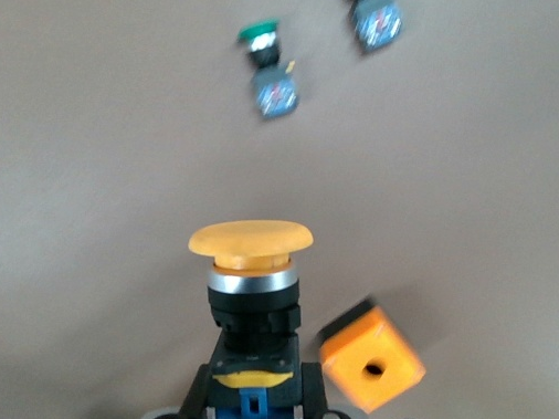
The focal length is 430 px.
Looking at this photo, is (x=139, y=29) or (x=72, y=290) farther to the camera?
(x=72, y=290)

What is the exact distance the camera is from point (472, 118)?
413 mm

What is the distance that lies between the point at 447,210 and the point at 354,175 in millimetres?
105

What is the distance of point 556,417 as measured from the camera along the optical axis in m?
0.500

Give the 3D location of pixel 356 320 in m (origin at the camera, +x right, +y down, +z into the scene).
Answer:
(0.082, 0.119, 0.451)

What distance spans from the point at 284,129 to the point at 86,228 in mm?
232

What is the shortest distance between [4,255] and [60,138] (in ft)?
0.486

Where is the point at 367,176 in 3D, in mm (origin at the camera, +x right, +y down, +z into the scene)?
(88, -33, 430)

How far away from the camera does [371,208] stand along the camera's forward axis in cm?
43.8

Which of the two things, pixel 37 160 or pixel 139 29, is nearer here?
pixel 139 29

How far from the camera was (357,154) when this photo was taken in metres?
0.425

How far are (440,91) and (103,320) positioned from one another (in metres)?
0.430

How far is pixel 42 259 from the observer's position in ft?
1.516

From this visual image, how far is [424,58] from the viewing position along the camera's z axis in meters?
0.401

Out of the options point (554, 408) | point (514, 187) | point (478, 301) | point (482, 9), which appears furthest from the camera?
point (554, 408)

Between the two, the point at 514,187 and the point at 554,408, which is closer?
the point at 514,187

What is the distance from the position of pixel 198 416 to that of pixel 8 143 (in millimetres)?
415

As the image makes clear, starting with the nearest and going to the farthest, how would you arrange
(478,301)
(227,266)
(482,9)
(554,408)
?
(227,266)
(482,9)
(478,301)
(554,408)

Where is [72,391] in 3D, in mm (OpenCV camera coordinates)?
(-249, 220, 505)

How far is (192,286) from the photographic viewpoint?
46.6 centimetres

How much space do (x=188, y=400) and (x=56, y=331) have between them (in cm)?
42.9

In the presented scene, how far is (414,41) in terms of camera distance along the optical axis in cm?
39.7

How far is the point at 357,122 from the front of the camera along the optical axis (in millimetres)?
417
